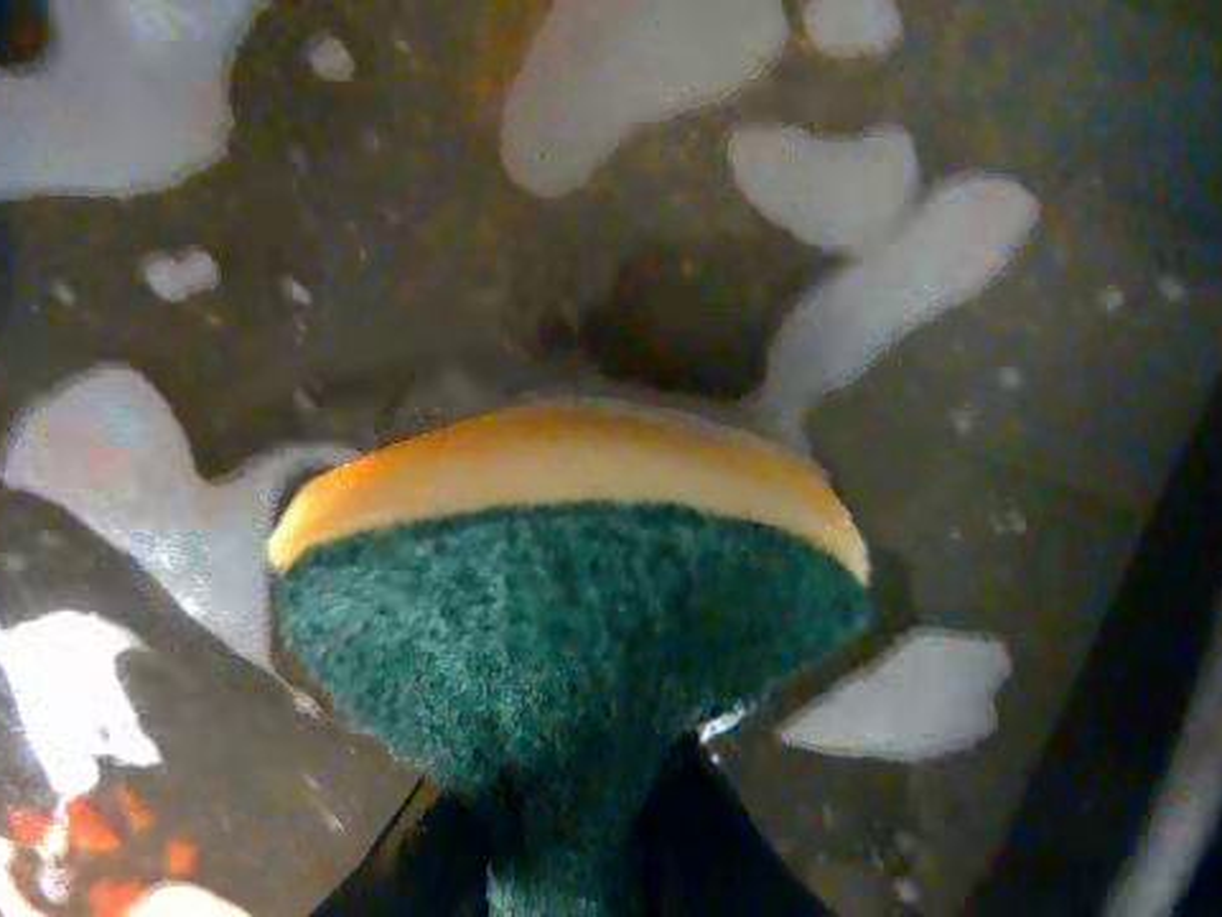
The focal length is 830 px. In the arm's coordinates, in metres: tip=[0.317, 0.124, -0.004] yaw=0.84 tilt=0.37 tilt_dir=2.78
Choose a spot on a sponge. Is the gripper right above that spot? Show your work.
Sponge: at (568, 576)
Going straight down, the gripper lands at: (574, 752)
Error right in the picture ≈ 0.002 m
Error up in the picture ≈ 0.026 m
Picture right, in the arm's axes = (cos(yaw), sin(yaw)) = (cos(0.84), sin(0.84)) = (0.667, 0.745)
Picture up, in the arm's axes = (-sin(yaw), cos(yaw)) = (-0.745, 0.667)
Move = error right * picture right + error up * picture up = 0.002 * (0.667, 0.745) + 0.026 * (-0.745, 0.667) = (-0.018, 0.019) m
Goal = tip + move = (0.317, 0.124) + (-0.018, 0.019) = (0.299, 0.143) m
Distance to move = sqrt((-0.018)^2 + 0.019^2) = 0.026 m
Lined up (within 0.02 m)? 0.026 >= 0.02, so no
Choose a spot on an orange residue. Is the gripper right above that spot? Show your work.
Orange residue: at (179, 852)
Going straight down, the gripper lands at: (574, 752)
Error right in the picture ≈ -0.052 m
Error up in the picture ≈ -0.018 m
Picture right, in the arm's axes = (cos(yaw), sin(yaw)) = (cos(0.84), sin(0.84)) = (0.667, 0.745)
Picture up, in the arm's axes = (-sin(yaw), cos(yaw)) = (-0.745, 0.667)
Move = error right * picture right + error up * picture up = -0.052 * (0.667, 0.745) + (-0.018) * (-0.745, 0.667) = (-0.021, -0.051) m
Goal = tip + move = (0.317, 0.124) + (-0.021, -0.051) = (0.296, 0.073) m
Distance to move = sqrt((-0.021)^2 + (-0.051)^2) = 0.055 m
Lined up (within 0.02 m)? 0.055 >= 0.02, so no
